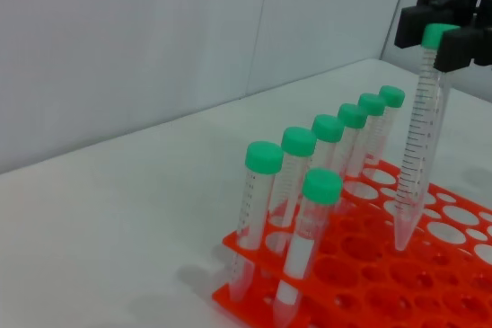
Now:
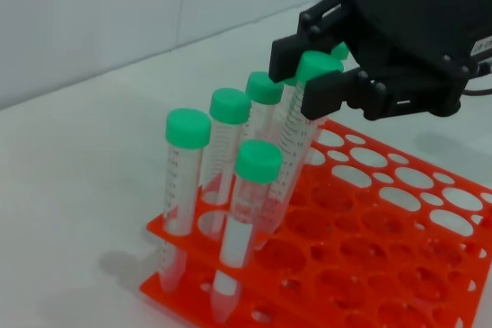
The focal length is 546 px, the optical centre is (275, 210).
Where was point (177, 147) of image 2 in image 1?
[254, 172]
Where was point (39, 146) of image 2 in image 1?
[129, 175]
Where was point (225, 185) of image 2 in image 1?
[290, 210]
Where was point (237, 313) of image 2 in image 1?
[295, 323]
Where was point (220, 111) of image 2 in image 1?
[290, 145]
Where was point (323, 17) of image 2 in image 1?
moved
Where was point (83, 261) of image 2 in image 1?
[163, 272]
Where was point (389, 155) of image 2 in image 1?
[437, 194]
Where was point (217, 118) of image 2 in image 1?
[287, 151]
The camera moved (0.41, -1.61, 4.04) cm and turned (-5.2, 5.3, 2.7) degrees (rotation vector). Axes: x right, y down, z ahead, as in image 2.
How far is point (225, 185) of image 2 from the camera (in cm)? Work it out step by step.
In image 1: (290, 210)
Lens distortion: small
Corrected for the turn = (290, 210) rotated by (5.2, -5.3, -2.7) degrees = (238, 161)
Shift in y = 161 - 185 = -24 px
Pixels from centre = 161 - 210 = -49 px
Depth = (focal length * move down - pixels from centre * move ahead) / shift = (546 * (-1.61) - (-49) * 4.04) / (-24) = (-879.06 - (-197.96)) / (-24) = -681.1 / (-24) = 28.4 cm
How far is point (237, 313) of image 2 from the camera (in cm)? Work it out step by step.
In image 1: (295, 323)
Lens distortion: small
Corrected for the turn = (295, 323) rotated by (5.2, -5.3, -2.7) degrees = (249, 272)
Shift in y = 272 - 313 = -41 px
Pixels from centre = 272 - 210 = 62 px
Depth = (focal length * move down - pixels from centre * move ahead) / shift = (546 * (-1.61) - 62 * 4.04) / (-41) = (-879.06 - 250.48) / (-41) = -1129.54 / (-41) = 27.5 cm
